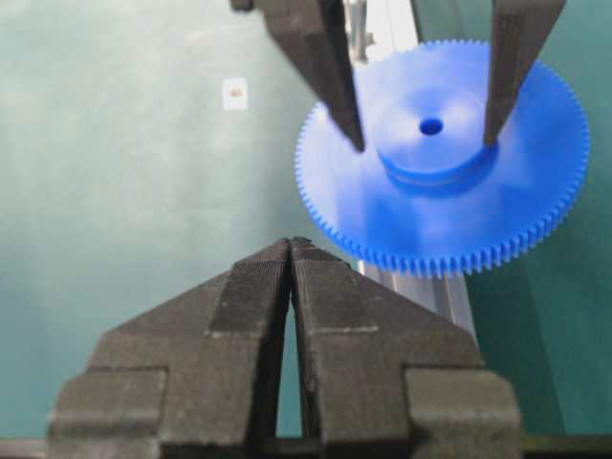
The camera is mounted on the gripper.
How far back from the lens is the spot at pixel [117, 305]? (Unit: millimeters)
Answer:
393 mm
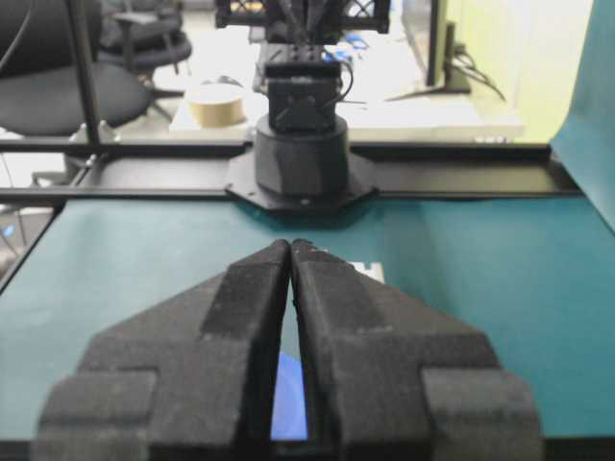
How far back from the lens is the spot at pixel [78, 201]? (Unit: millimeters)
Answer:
817 mm
